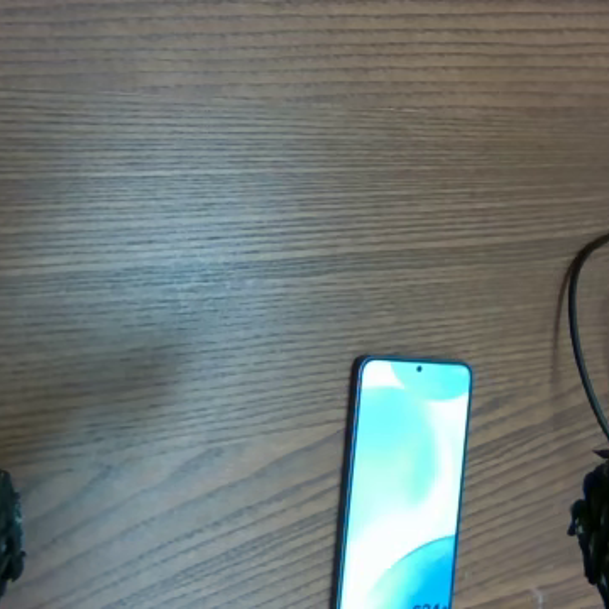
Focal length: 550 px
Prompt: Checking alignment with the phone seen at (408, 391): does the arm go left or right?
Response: right

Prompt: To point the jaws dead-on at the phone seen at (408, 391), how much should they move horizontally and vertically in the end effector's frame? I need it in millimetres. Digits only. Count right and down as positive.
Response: [69, 104]

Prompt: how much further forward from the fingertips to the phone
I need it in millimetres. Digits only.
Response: 182

